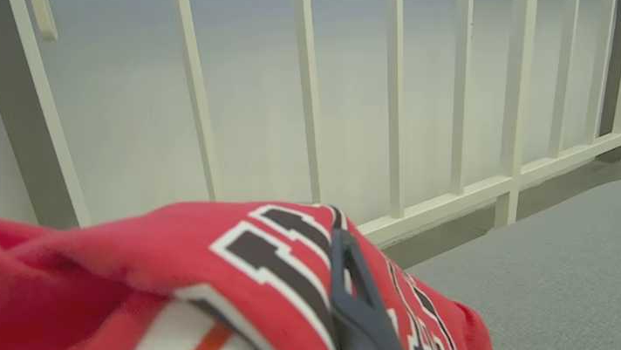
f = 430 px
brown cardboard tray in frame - Nope.
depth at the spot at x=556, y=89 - 120 cm.
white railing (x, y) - x=395, y=72
